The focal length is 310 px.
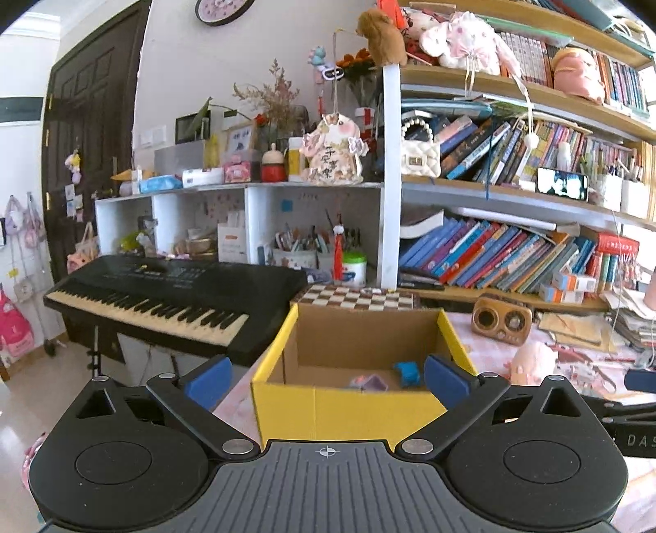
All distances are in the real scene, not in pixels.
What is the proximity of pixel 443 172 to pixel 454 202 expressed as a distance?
0.618 feet

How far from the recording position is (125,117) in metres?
1.114

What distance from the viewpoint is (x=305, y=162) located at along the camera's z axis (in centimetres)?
75.3

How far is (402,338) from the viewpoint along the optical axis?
0.482 meters

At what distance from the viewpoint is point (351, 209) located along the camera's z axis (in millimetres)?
1002

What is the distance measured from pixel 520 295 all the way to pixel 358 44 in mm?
934

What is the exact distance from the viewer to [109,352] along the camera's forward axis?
144.8 centimetres

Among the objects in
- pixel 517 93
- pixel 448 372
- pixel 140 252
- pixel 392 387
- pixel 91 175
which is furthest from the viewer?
pixel 91 175

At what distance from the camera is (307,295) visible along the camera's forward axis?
0.717m

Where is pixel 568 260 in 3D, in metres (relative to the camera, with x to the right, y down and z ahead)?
(0.707, -0.067, 0.700)

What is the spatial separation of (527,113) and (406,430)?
76.9 cm

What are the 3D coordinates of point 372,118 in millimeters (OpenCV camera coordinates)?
(117, -442, 733)

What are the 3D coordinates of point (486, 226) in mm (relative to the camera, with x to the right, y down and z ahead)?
(428, -155, 745)

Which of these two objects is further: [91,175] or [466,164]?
[91,175]

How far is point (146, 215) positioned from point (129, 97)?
0.650 meters

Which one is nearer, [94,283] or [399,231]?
[399,231]

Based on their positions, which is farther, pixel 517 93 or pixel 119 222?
pixel 119 222

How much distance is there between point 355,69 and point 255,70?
42.1 cm

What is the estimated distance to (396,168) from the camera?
674 mm

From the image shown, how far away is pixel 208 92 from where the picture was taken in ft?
3.239

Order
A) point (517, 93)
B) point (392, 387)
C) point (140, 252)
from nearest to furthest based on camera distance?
point (392, 387) → point (517, 93) → point (140, 252)

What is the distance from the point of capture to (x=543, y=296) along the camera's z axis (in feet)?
2.356

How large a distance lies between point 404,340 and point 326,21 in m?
1.069
